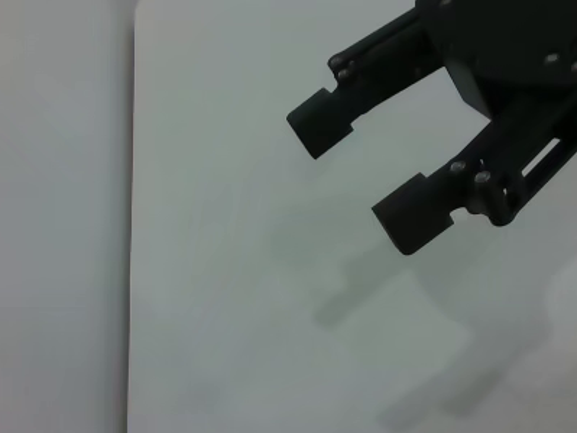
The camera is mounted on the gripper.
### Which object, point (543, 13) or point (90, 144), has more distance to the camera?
point (90, 144)

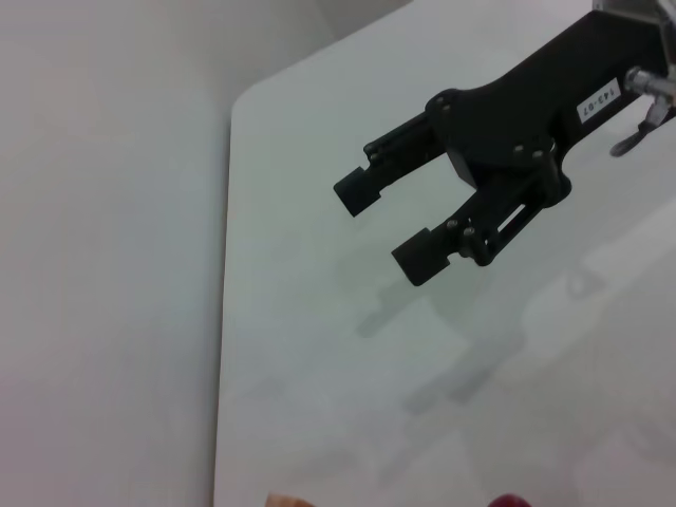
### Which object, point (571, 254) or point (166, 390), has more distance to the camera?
point (166, 390)

